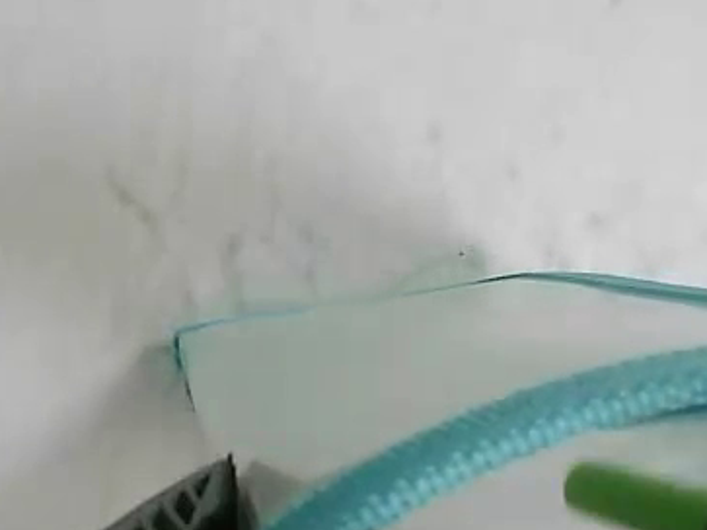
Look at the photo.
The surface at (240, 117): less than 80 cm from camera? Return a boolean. true
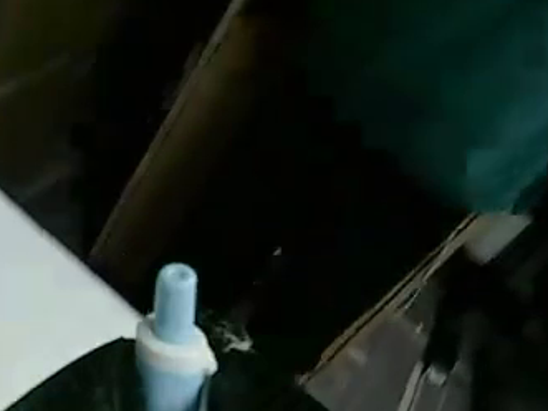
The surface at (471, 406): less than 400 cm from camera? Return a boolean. true
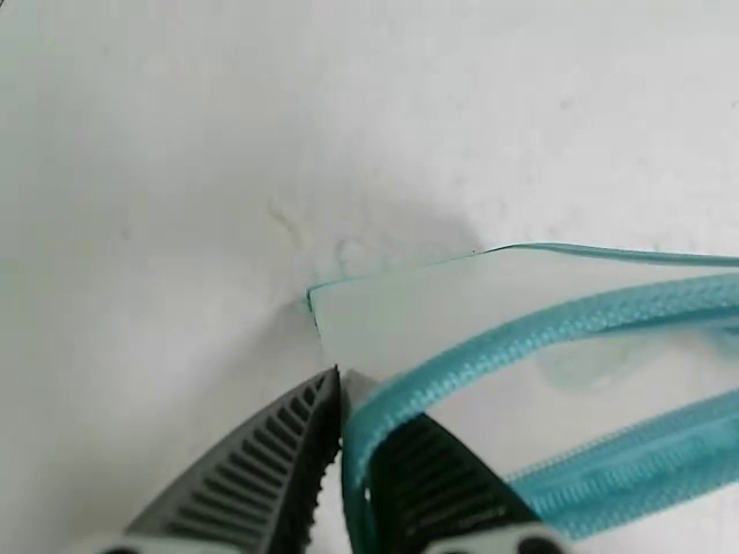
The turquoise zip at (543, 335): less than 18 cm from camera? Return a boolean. true
